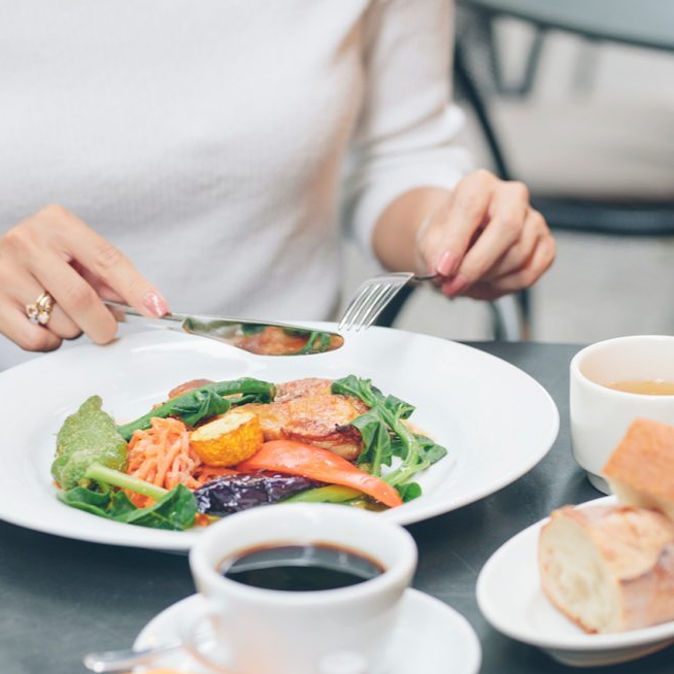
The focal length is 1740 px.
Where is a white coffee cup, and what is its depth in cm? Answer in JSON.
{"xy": [295, 618], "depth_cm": 60.6}
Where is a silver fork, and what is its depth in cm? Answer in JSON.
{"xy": [375, 298], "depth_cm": 92.7}
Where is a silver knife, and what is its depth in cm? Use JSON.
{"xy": [241, 331], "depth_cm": 91.4}
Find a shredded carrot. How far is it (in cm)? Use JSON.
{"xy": [167, 459], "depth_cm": 80.3}
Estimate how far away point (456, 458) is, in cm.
83.4
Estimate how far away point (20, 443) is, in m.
0.855
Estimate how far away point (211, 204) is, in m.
1.105
